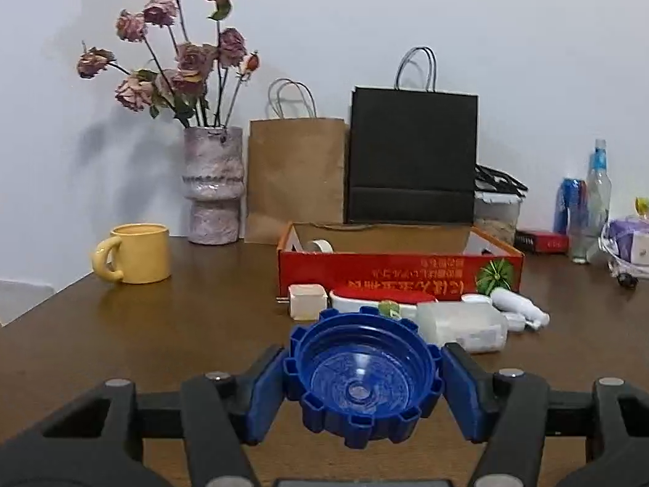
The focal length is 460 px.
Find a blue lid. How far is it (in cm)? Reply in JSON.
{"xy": [362, 377], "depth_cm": 14.5}
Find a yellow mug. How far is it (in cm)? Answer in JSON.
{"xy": [134, 253], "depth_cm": 61.8}
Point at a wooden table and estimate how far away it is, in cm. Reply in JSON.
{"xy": [171, 316], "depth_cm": 52.2}
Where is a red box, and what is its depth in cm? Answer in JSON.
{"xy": [400, 269], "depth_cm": 59.1}
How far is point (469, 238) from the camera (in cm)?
81.8
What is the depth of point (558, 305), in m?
0.617
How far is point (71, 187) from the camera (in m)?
0.980
